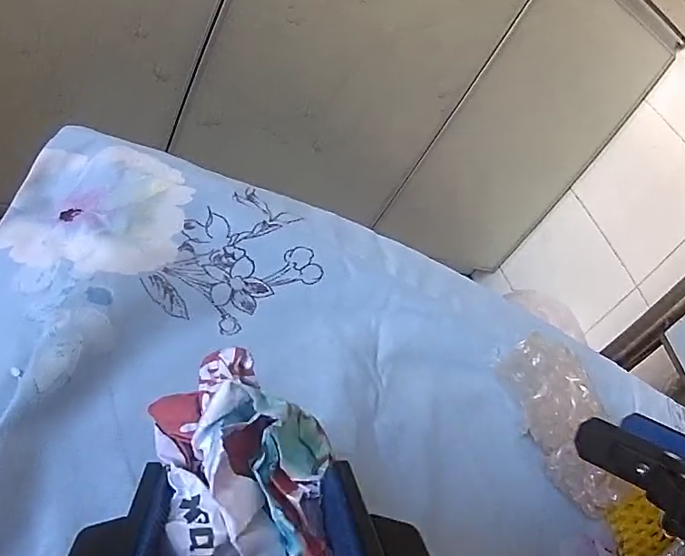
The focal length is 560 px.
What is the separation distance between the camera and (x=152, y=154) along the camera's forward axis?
250 mm

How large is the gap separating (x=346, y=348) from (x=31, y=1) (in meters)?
0.553

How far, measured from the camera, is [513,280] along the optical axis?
1192 millimetres

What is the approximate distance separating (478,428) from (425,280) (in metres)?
0.080

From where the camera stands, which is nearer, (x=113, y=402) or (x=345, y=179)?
(x=113, y=402)

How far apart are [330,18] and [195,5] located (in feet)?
0.558

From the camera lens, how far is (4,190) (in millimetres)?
683

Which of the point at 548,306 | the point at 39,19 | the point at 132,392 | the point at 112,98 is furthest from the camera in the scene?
the point at 548,306

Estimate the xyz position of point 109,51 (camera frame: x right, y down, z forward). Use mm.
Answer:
(-268, -281, 594)

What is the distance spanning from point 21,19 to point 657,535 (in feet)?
2.404

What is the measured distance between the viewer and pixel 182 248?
8.89 inches

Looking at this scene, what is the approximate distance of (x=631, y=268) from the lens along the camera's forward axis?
0.956m

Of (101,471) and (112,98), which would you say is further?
(112,98)

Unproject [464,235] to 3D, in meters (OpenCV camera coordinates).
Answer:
(0.246, -0.087, 1.103)

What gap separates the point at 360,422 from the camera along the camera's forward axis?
223mm

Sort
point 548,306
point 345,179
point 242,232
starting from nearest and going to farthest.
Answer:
point 242,232 → point 345,179 → point 548,306

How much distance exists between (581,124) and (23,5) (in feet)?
2.954

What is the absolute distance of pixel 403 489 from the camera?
0.694ft

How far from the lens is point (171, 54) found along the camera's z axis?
628 millimetres

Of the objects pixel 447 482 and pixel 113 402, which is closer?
pixel 113 402

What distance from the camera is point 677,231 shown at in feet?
2.874

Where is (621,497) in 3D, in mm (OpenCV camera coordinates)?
(149, 107, 249)

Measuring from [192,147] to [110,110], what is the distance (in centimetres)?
13.2
